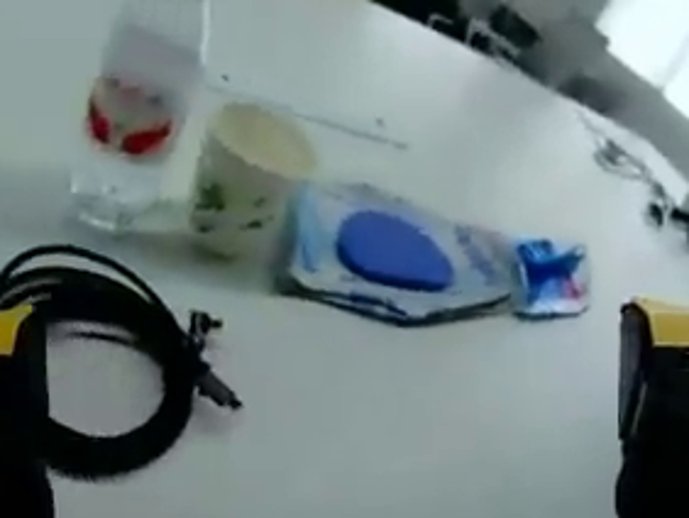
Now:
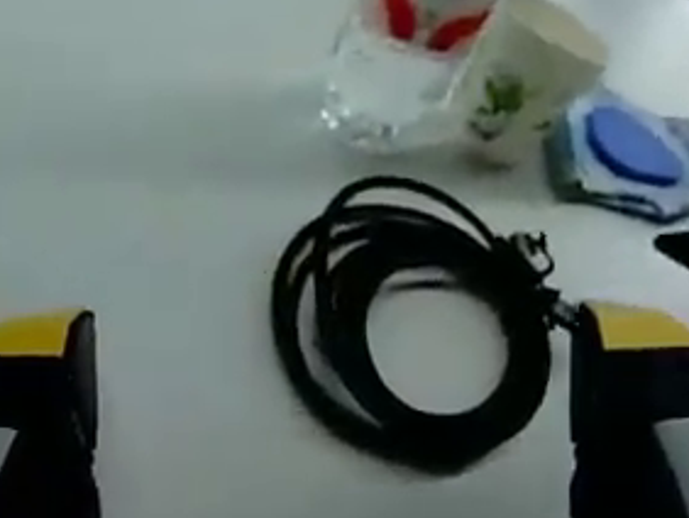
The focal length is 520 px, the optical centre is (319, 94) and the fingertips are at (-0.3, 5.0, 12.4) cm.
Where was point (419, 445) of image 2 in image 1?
[82, 460]
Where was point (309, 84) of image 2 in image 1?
[72, 169]
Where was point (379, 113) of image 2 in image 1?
[101, 199]
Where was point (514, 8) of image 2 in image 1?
[219, 122]
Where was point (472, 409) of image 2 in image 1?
[119, 435]
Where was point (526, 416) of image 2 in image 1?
[163, 447]
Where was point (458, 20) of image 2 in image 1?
[141, 132]
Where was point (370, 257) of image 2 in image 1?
[54, 309]
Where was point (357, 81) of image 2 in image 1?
[83, 172]
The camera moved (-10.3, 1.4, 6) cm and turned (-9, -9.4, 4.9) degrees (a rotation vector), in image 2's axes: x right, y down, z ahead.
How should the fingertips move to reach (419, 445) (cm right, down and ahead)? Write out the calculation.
Match in image 1: (82, 460)
Lens distortion: too large to triangulate
Depth ≈ 13.2 cm
Right of the camera ≈ 3.1 cm
Down from the camera ≈ 10.9 cm
From the fingertips = (right, down, depth) − fingertips = (3.1, 10.9, 13.2) − (-0.3, 5.0, 12.4) = (3.4, 5.9, 0.8) cm
Would closing now pinch that exact spot? no
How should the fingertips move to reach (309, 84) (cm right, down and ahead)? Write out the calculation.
Match in image 1: (72, 169)
Lens distortion: too large to triangulate
Depth ≈ 27.9 cm
Right of the camera = (x − centre x) × depth ÷ focal length = (309 − 319) × 27.9 ÷ 520 = -0.5 cm
Down from the camera = (y − centre y) × depth ÷ focal length = (84 − 94) × 27.9 ÷ 520 = -0.5 cm
From the fingertips = (right, down, depth) − fingertips = (-0.5, -0.5, 27.9) − (-0.3, 5.0, 12.4) = (-0.2, -5.5, 15.5) cm
Would closing now pinch that exact spot? no
